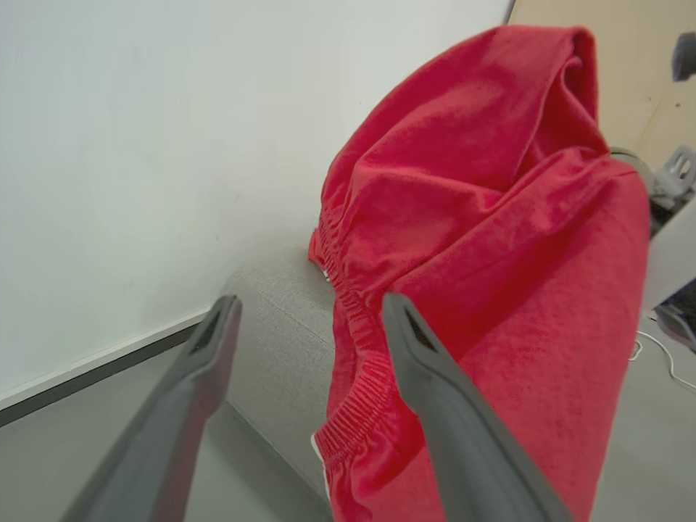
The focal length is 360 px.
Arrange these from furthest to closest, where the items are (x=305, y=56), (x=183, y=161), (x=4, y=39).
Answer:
(x=305, y=56) → (x=183, y=161) → (x=4, y=39)

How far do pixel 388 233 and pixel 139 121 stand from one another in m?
0.548

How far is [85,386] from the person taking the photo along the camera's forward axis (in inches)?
25.01

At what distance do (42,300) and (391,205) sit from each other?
630mm

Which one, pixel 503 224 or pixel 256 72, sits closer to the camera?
pixel 503 224

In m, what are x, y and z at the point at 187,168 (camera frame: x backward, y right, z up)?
(-0.649, -0.305, 0.177)

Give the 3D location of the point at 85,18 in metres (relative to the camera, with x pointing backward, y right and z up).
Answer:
(-0.435, -0.351, 0.329)

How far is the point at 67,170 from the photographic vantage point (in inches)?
19.01

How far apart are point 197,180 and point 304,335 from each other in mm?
407

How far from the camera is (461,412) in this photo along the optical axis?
0.072 meters

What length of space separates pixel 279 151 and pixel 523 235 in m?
0.756

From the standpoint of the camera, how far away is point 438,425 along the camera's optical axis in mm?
73

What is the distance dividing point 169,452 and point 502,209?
155 millimetres

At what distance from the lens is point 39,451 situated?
529 mm

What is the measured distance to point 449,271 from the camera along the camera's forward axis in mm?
169

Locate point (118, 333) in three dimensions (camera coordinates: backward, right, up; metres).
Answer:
(-0.663, -0.467, -0.147)

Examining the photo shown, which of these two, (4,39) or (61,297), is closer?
(4,39)

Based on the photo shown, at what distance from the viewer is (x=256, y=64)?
68.4 cm

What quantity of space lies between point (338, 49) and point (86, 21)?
0.553 m

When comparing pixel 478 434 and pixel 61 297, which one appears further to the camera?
pixel 61 297

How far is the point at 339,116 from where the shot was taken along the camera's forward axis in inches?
37.63

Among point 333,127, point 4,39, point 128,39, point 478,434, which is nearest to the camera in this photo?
point 478,434

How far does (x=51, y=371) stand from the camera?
1.886 ft
